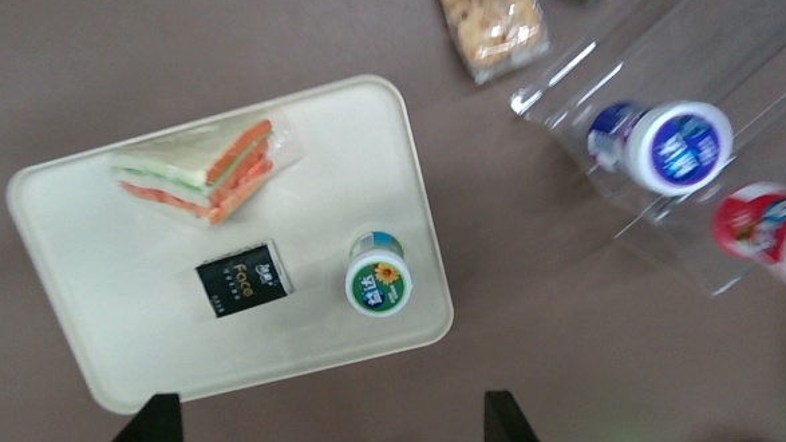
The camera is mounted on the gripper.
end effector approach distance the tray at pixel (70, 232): 343 millimetres
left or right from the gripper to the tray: left
